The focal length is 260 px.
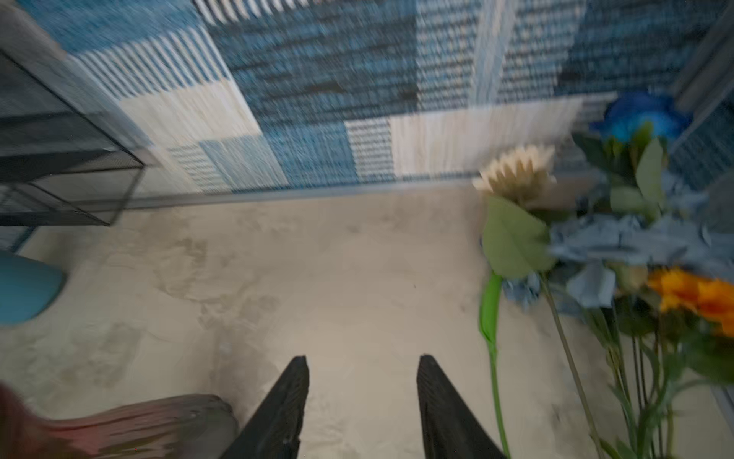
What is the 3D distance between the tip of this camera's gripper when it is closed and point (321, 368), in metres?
0.254

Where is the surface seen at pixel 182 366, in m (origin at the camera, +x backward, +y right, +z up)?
(-0.350, -0.245, -0.178)

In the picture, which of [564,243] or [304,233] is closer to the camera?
[564,243]

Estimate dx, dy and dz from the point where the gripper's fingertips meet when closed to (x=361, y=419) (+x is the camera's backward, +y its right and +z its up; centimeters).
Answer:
(-18.9, -0.1, -14.7)

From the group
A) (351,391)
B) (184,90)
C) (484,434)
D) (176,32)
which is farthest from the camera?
(184,90)

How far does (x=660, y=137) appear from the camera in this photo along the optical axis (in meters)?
0.249

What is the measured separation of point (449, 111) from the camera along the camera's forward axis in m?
0.369

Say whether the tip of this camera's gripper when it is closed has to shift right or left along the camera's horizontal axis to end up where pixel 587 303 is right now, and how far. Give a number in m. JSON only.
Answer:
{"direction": "right", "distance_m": 0.200}

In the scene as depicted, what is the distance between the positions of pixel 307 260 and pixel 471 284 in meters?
0.236

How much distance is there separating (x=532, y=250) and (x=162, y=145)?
0.599 m

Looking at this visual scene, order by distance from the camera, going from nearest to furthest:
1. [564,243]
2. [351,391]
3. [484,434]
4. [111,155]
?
[484,434] → [564,243] → [351,391] → [111,155]

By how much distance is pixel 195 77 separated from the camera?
36.4 centimetres

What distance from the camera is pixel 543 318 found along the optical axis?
0.989ft

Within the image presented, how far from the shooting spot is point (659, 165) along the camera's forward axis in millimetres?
240

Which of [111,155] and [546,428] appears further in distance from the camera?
[111,155]

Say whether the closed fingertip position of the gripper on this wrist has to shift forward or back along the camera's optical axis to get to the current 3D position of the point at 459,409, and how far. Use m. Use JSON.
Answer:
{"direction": "back", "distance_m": 0.026}

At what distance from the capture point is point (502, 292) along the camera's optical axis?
1.064 feet

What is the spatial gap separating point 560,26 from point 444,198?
0.227m

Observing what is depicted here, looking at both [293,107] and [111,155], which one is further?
[111,155]

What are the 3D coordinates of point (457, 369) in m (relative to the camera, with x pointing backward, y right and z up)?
(-0.291, 0.106, -0.150)

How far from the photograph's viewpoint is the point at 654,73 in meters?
0.304

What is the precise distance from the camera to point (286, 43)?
32.0 centimetres

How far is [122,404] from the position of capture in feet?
1.113

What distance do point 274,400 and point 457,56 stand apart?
0.366 meters

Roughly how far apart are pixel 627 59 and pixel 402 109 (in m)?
0.259

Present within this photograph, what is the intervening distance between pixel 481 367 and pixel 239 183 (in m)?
0.506

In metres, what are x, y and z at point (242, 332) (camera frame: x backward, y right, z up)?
(-0.360, -0.167, -0.138)
